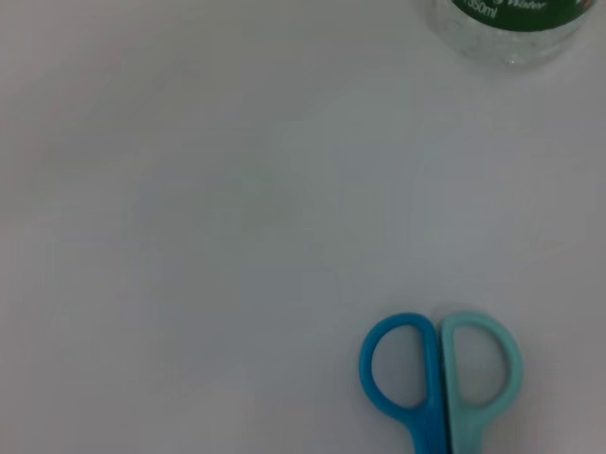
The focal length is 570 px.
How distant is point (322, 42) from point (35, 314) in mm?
150

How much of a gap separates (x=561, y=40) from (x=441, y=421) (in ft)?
0.460

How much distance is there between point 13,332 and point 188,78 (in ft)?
0.379

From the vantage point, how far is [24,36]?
9.54 inches

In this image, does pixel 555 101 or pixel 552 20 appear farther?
pixel 555 101

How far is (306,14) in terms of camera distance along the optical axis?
23.5 centimetres

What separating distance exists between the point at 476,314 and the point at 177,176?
0.120m

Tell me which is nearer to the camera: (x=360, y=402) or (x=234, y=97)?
(x=360, y=402)

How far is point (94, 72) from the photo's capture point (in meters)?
0.235

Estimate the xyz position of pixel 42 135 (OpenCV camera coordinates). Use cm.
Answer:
(-10.6, -3.7, 22.9)

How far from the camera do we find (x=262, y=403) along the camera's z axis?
19.5 cm

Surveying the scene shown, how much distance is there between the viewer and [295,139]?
22.0 centimetres

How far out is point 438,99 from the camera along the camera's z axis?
220mm

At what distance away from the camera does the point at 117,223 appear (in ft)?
0.710

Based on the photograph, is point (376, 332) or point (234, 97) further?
point (234, 97)

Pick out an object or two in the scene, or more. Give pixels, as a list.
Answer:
- clear plastic water bottle (506, 28)

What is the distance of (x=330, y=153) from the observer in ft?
0.713

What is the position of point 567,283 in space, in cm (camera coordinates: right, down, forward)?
(8.8, 1.9, 19.8)
